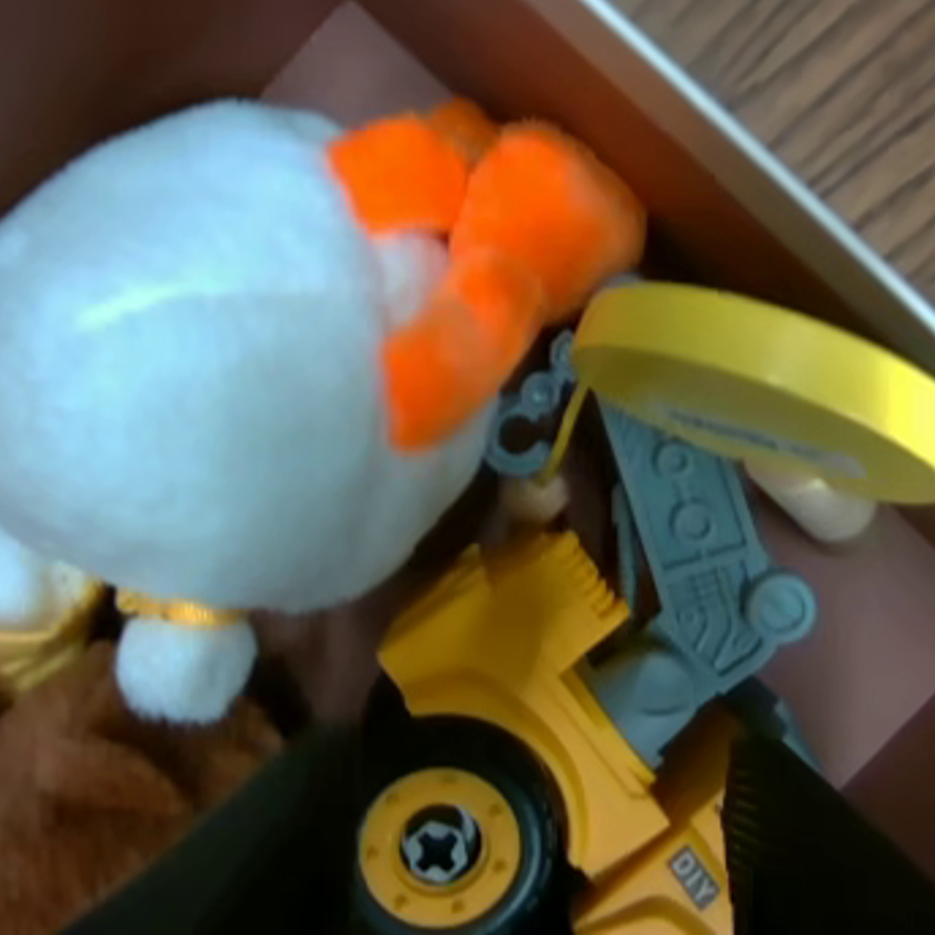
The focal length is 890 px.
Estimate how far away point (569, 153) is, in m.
0.124
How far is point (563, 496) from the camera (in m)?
0.142
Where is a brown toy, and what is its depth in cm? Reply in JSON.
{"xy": [91, 784], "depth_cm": 12.7}
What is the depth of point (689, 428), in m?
0.121
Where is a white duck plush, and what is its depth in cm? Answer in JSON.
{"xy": [229, 332], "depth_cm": 11.1}
